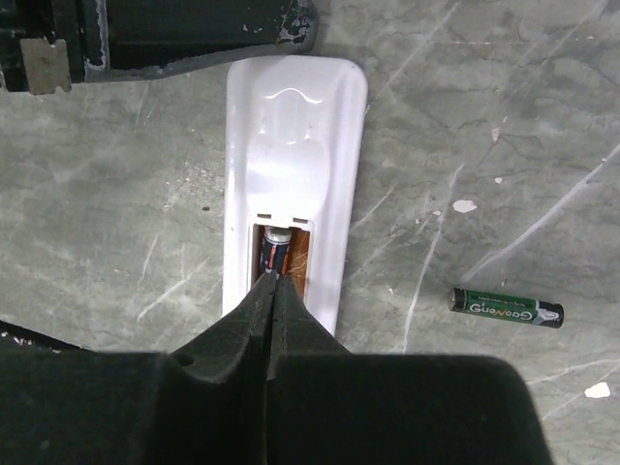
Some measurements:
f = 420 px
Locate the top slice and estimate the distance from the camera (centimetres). No top slice visible.
